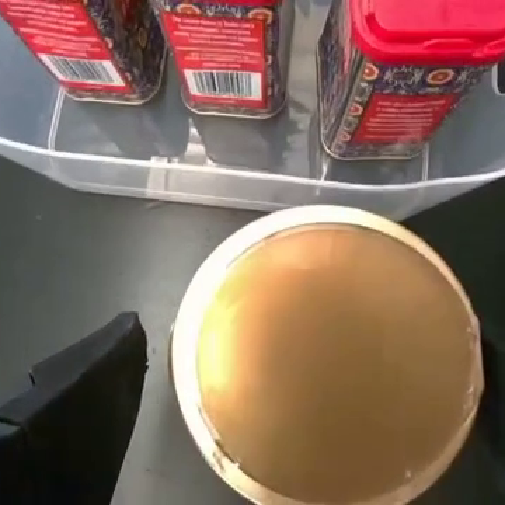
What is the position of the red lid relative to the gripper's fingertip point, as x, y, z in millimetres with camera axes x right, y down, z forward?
(44, -80, 14)
